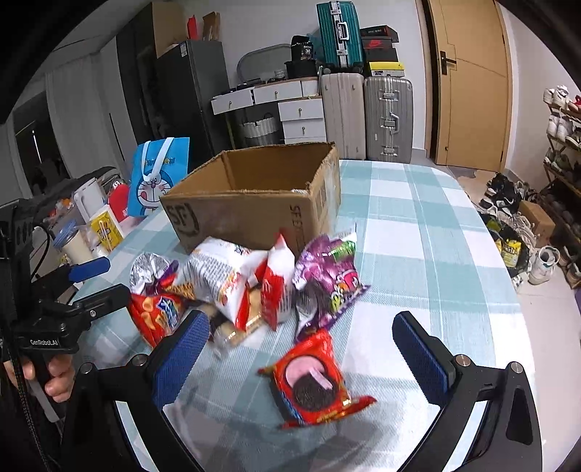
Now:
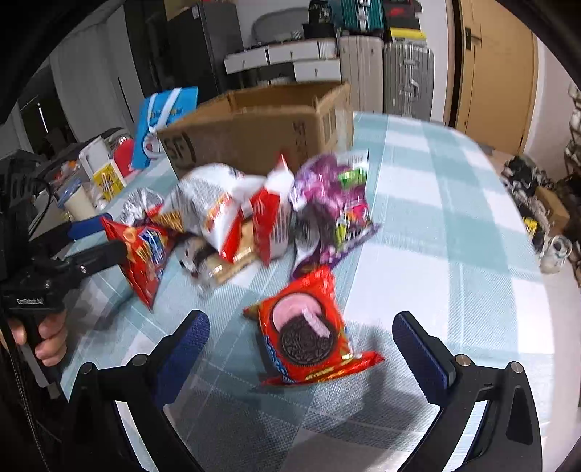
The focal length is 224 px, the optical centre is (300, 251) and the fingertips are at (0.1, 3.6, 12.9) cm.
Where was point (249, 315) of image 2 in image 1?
[263, 373]
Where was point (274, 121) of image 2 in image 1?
[272, 202]
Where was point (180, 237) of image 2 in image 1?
[191, 303]
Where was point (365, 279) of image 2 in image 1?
[357, 335]
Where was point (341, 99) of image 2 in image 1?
[330, 167]
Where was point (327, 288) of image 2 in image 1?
[327, 348]
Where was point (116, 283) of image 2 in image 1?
[129, 341]
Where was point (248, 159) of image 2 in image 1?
[249, 230]
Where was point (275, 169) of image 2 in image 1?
[275, 246]
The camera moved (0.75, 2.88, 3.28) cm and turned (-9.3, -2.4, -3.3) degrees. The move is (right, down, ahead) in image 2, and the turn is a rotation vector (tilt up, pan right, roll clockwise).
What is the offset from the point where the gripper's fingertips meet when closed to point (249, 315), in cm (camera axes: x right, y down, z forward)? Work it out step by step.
In image 1: (263, 373)
Lens distortion: too large to triangulate
Depth by eye ≈ 16.0 cm
Right of the camera ≈ -3.9 cm
Down from the camera ≈ 4.9 cm
Offset = (right, down, depth) - fingertips = (-3.9, 4.9, 16.0) - (0.1, 3.6, 12.9) = (-4.0, 1.3, 3.1) cm
Between the fingers? no
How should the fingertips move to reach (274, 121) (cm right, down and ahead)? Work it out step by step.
In image 1: (272, 202)
Lens distortion: too large to triangulate
Depth by eye ≈ 15.7 cm
Right of the camera ≈ -2.1 cm
Down from the camera ≈ -10.4 cm
Offset = (right, down, depth) - fingertips = (-2.1, -10.4, 15.7) - (0.1, 3.6, 12.9) = (-2.2, -14.0, 2.8) cm
Between the fingers? no
